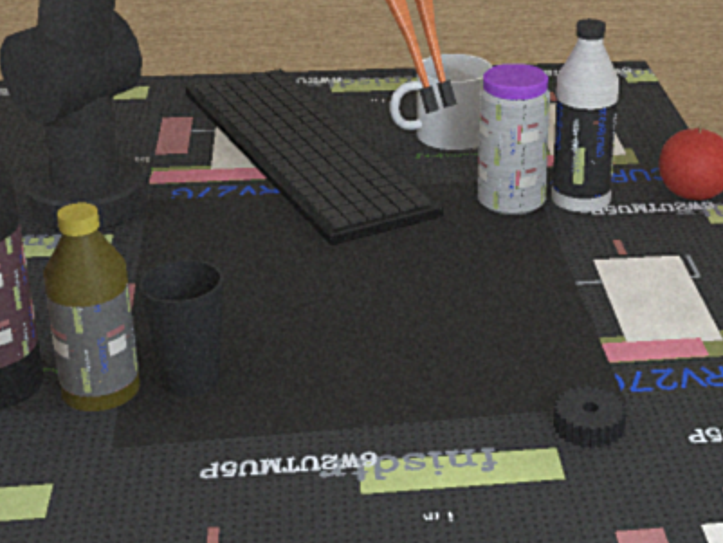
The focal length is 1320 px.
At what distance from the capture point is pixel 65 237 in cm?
106.3

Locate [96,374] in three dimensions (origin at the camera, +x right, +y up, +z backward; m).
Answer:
(-0.212, -0.082, -1.103)

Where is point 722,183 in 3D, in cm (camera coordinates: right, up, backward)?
(38.3, 9.3, -137.5)

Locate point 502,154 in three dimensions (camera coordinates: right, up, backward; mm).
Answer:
(145, 121, -1351)

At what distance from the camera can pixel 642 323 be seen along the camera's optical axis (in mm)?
1205

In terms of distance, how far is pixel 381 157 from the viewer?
1.49 meters

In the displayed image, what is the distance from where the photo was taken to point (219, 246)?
1.35 meters

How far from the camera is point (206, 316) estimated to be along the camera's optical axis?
1.09m

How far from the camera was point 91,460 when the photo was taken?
1.07 m

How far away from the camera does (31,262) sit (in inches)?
52.49

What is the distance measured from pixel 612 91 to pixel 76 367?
1.955 ft

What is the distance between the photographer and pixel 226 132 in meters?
1.56

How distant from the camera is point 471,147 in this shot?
1533mm

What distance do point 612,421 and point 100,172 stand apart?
2.009 feet
